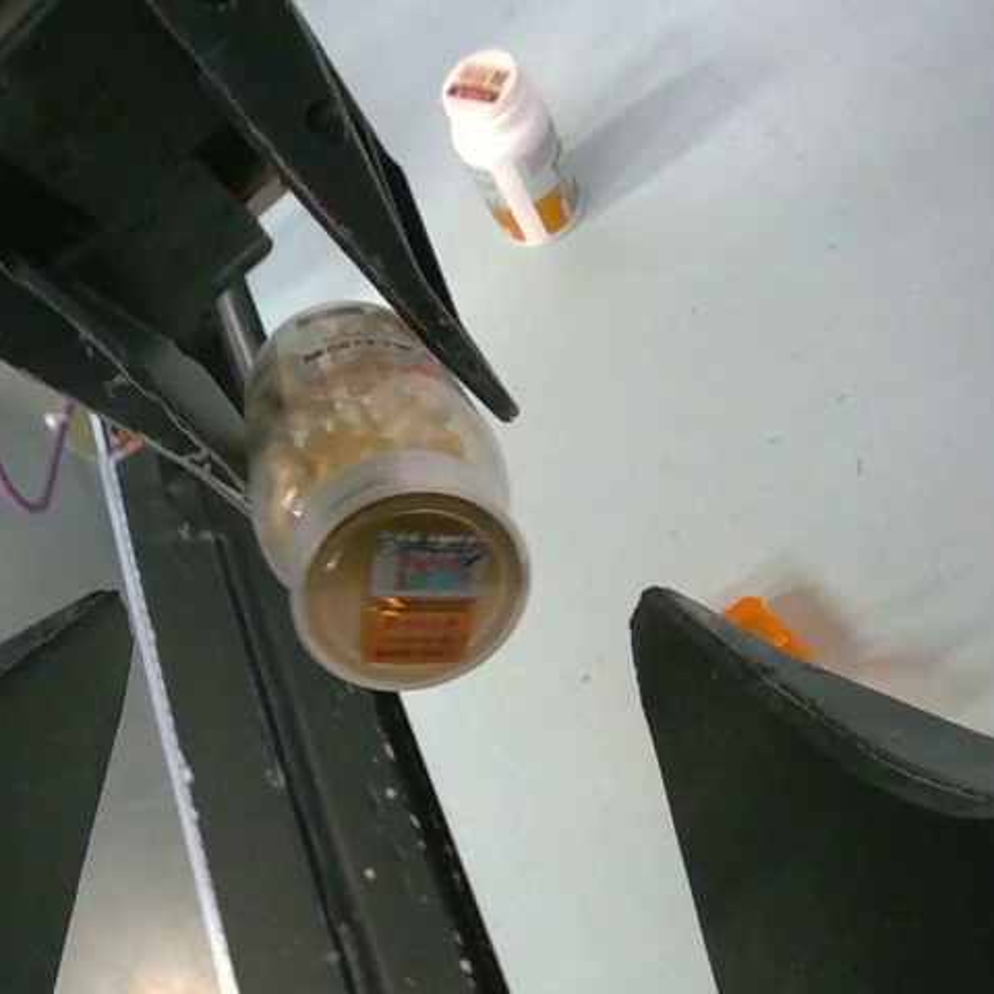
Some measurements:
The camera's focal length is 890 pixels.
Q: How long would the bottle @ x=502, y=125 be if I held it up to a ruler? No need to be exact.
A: 11 cm
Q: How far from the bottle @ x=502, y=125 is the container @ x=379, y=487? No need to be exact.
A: 35 cm
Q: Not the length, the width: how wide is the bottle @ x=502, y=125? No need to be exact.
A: 5 cm
